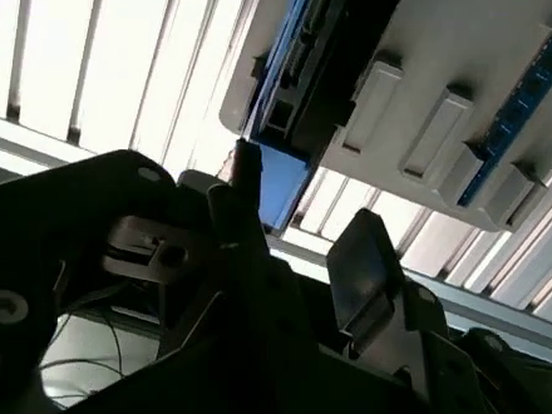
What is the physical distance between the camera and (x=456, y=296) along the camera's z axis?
0.372 m

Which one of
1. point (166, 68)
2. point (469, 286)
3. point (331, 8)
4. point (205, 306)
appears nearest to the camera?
point (205, 306)

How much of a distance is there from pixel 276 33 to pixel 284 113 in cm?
14.5

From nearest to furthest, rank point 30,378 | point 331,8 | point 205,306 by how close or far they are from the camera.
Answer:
point 30,378
point 205,306
point 331,8

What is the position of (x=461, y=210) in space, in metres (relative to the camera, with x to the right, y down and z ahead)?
(0.122, 0.002, 0.329)

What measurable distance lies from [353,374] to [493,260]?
0.309 meters

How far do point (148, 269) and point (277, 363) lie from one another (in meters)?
0.041

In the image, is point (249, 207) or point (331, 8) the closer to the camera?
point (249, 207)

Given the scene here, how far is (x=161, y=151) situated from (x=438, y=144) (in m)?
0.173

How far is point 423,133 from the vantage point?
300 millimetres

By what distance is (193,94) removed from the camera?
12.04 inches

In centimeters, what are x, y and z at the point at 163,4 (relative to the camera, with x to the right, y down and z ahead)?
(-6.2, -11.2, 28.1)

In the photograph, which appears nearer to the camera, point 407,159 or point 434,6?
point 434,6

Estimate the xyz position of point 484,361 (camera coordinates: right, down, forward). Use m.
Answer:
(0.046, 0.034, 0.108)

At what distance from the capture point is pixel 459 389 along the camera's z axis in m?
0.083

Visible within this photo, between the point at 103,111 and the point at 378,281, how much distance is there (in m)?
0.245

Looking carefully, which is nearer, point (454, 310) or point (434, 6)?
point (434, 6)

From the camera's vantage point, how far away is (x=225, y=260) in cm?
9.3

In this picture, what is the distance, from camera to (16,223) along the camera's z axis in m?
0.079

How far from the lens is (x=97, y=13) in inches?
11.18

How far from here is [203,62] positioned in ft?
0.971

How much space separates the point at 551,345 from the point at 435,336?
366 mm

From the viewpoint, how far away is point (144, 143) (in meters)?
0.322
